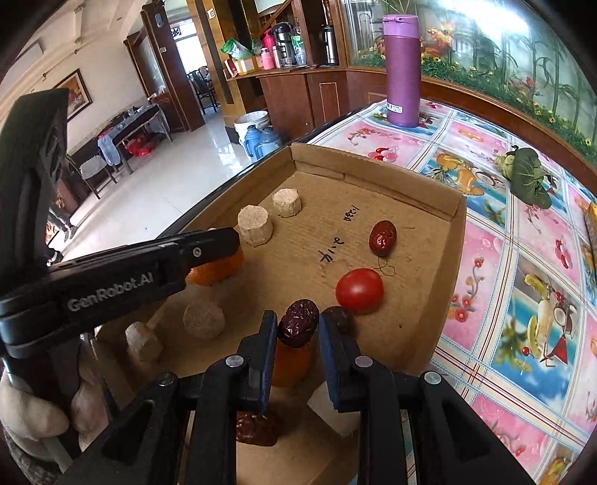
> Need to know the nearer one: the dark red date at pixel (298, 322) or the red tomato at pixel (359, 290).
The dark red date
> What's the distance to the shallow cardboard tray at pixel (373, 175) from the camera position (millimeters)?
214 mm
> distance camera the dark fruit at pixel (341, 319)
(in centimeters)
13.4 cm
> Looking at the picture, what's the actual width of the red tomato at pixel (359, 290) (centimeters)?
3.2 cm
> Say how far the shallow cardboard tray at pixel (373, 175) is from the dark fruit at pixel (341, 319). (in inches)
6.1 in
